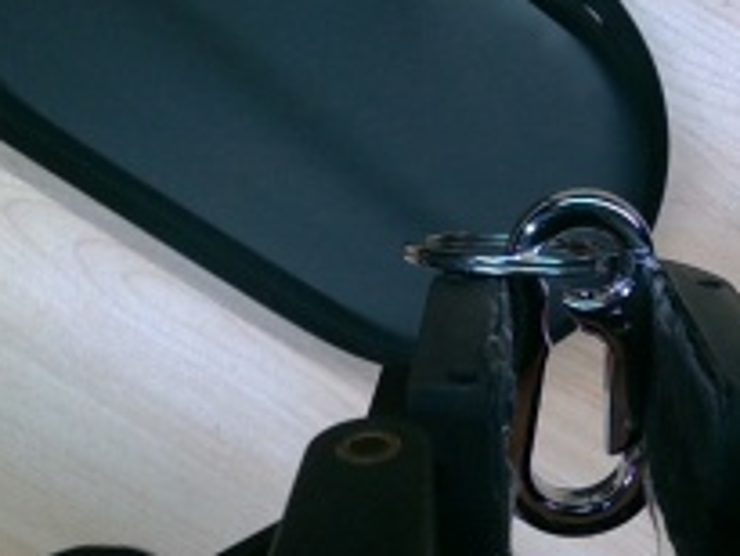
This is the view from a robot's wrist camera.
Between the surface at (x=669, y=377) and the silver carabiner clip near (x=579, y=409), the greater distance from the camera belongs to the silver carabiner clip near (x=579, y=409).
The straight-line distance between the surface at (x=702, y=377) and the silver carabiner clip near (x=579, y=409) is 22.0 cm.
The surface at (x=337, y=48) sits 29.8 cm from the camera.
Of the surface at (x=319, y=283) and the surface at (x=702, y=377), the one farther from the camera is the surface at (x=319, y=283).
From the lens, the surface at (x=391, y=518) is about 6.3 cm away.
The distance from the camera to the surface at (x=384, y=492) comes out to 6.7 cm.
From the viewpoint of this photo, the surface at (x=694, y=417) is 7.6 cm away.
